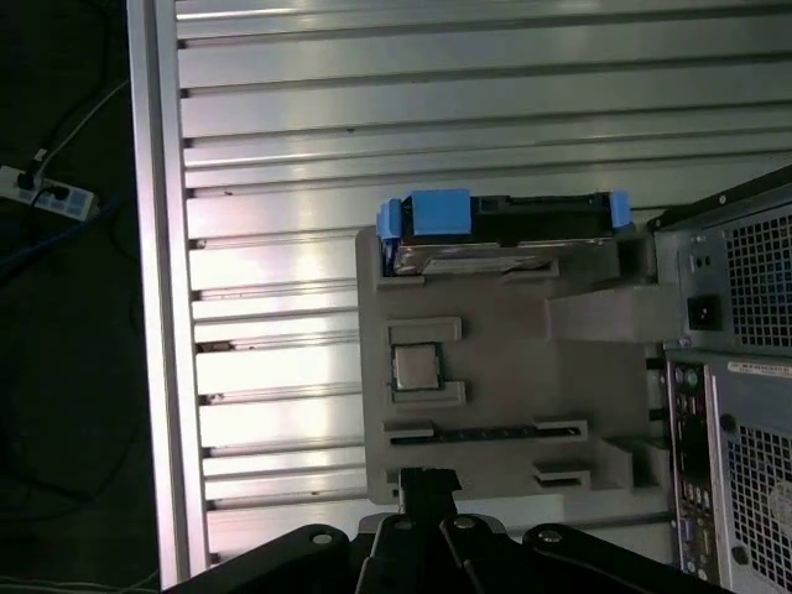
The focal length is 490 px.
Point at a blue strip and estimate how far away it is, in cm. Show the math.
Pixel: (441, 210)
Edges: (414, 213), (471, 211)
Size in pixels = sqrt((471 - 414)**2 + (213 - 211)**2) = 57 px
True size ~ 2.6 cm
Distance = focal length * true size / size in pixels = 490 * 2.6 / 57 = 22.4 cm
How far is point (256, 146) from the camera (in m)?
0.383
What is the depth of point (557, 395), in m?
0.371
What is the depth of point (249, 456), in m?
0.373
